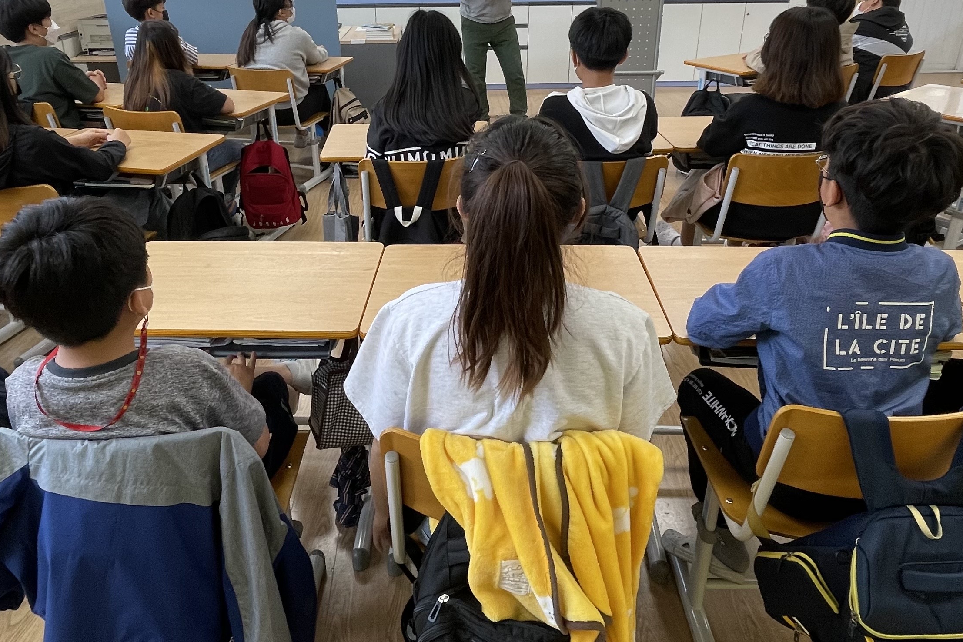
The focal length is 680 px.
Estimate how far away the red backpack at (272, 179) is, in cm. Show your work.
Edge pixels: (271, 140), (271, 229)
Real span ≈ 38.8 cm
Span in pixels = 229 - 140 = 89 px
Depth = focal length × real span / span in pixels = 680 × 38.8 / 89 = 296.4 cm
